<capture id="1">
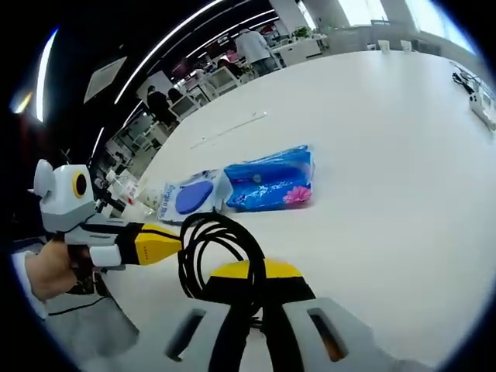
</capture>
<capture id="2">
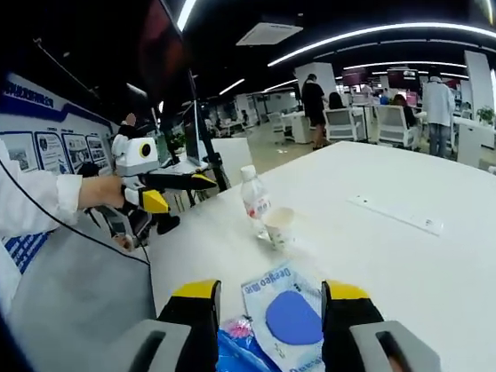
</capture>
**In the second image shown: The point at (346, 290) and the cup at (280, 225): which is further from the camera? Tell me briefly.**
The cup at (280, 225), by depth.

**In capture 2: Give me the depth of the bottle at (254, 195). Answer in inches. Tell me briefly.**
About 15.9 inches from the camera.

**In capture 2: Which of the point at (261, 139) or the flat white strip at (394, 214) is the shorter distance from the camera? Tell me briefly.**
The flat white strip at (394, 214) is closest.

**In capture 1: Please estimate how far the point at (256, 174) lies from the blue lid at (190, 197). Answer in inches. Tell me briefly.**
About 6.4 inches apart.

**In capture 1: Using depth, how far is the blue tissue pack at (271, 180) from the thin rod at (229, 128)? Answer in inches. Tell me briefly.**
12.4 inches or so.

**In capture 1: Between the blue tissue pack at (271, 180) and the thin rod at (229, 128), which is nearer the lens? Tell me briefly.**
That's the blue tissue pack.

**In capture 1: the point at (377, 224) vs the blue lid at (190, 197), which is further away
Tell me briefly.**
The blue lid at (190, 197) is the more distant one.

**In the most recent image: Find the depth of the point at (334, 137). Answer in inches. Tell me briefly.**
Close to 106.2 inches.

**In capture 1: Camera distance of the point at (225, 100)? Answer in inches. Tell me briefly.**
It's about 30.5 inches away.

